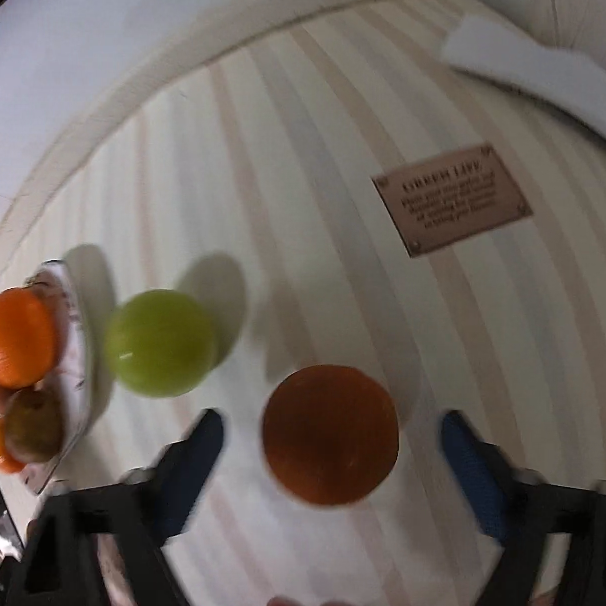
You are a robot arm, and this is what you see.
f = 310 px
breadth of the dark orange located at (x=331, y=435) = 48 mm
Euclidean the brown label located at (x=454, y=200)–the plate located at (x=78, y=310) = 235 mm
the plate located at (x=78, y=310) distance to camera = 154 mm
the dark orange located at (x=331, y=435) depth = 96 mm
